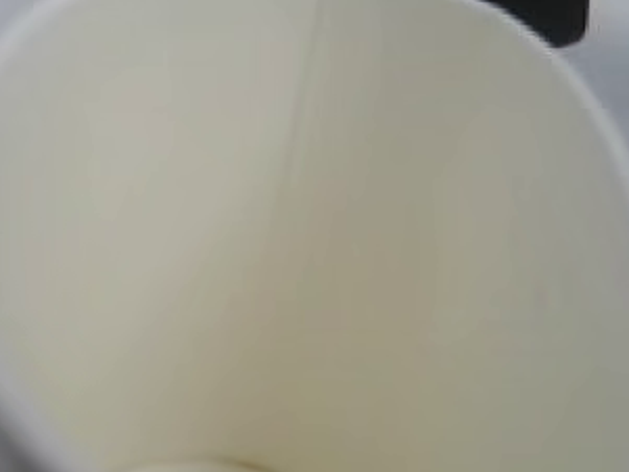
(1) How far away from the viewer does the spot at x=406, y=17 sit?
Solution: 0.114 m
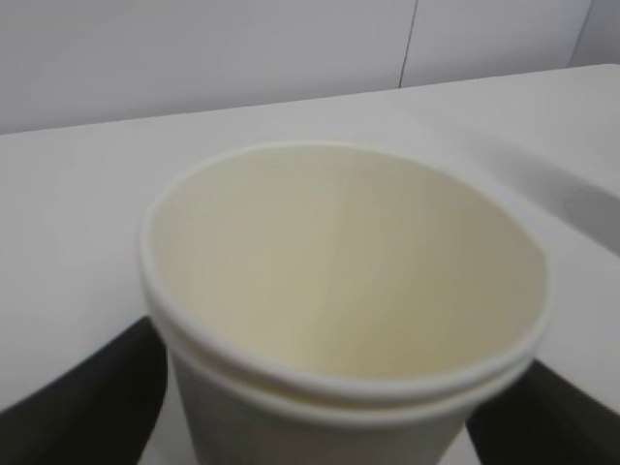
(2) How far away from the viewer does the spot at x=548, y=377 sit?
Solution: 0.092 m
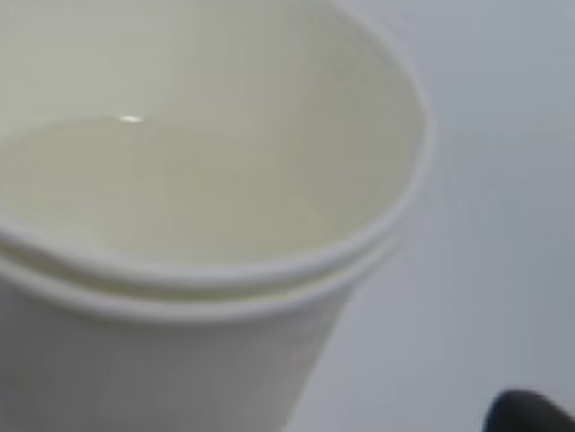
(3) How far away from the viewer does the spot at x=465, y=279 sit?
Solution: 0.231 m
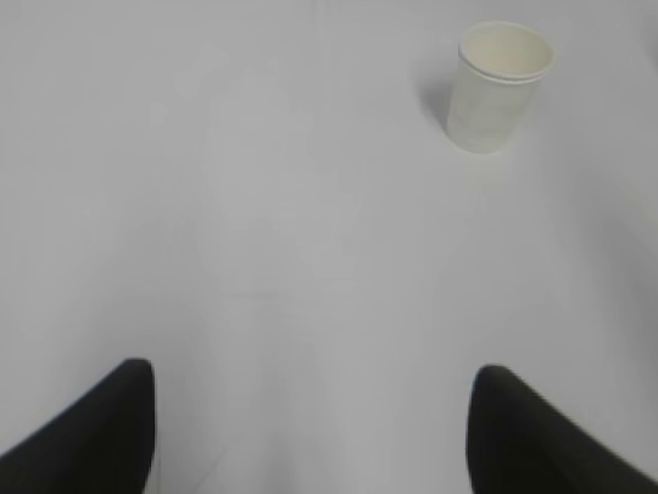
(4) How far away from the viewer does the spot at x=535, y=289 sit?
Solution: 0.421 m
